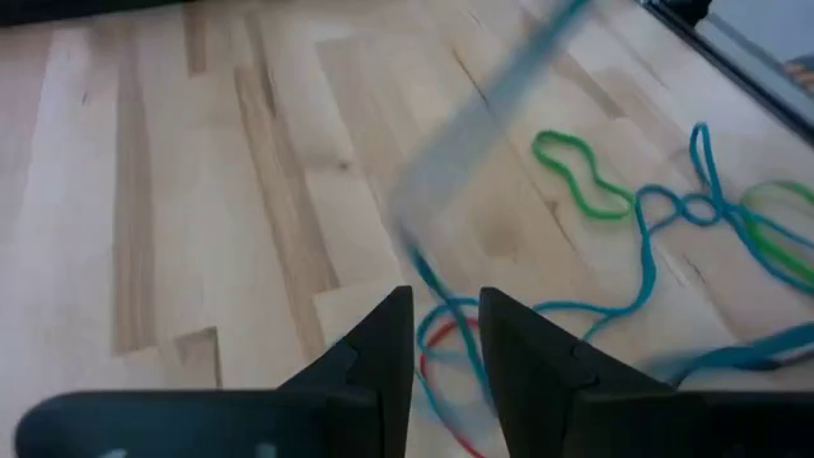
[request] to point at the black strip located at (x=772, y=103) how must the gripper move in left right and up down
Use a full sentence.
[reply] The planar move that aligns the end effector with the black strip located at (x=772, y=103) is 0.236m to the right and 0.043m up.
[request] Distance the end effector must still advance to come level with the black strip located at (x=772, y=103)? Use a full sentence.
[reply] Depth-wise, along the approach, the black strip located at (x=772, y=103) lies in front of the fingers by 0.196m.
